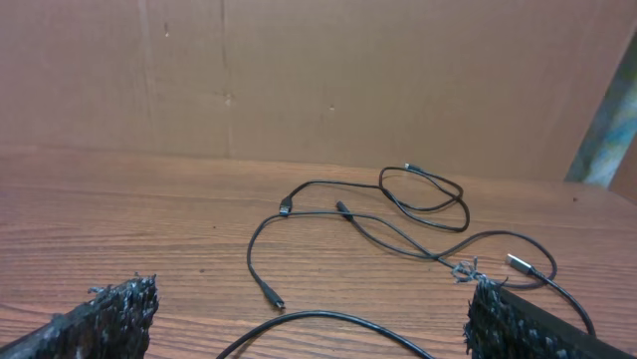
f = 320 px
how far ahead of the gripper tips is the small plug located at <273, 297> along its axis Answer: 17 cm more.
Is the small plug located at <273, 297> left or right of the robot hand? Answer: From what I can see, left.
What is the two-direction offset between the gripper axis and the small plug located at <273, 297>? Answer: It's 4 cm left and 17 cm down.
